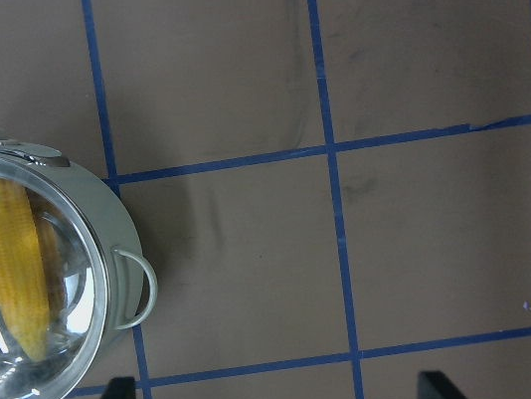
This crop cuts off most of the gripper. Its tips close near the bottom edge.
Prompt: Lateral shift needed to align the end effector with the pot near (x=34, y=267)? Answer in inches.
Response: Around 8.3in to the left.

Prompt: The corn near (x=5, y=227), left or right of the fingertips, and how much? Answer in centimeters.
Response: Just about 23.0cm to the left.

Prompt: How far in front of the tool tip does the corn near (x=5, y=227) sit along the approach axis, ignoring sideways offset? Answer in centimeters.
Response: That'd be 27.1cm.

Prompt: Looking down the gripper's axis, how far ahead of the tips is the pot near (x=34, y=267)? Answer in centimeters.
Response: It's 28.2cm.

